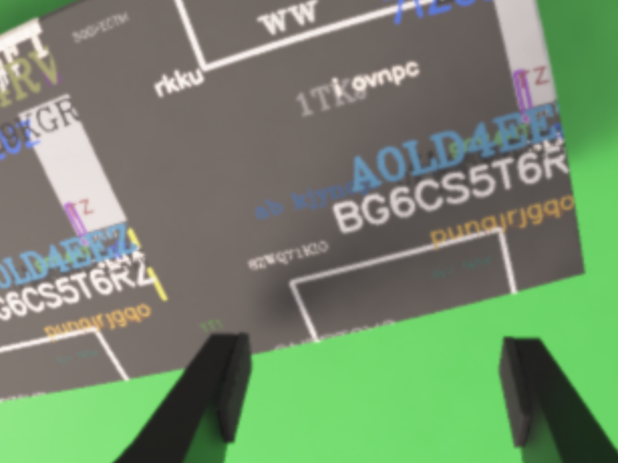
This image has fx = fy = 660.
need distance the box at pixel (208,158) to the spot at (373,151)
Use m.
I'd say 0.028 m.
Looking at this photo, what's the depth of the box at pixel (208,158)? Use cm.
Roughly 11.3 cm from the viewpoint.
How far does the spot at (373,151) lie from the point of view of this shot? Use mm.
The depth is 110 mm.
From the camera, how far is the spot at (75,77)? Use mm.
Depth: 107 mm.
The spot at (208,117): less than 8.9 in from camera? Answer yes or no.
Yes
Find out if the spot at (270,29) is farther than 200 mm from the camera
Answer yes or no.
No
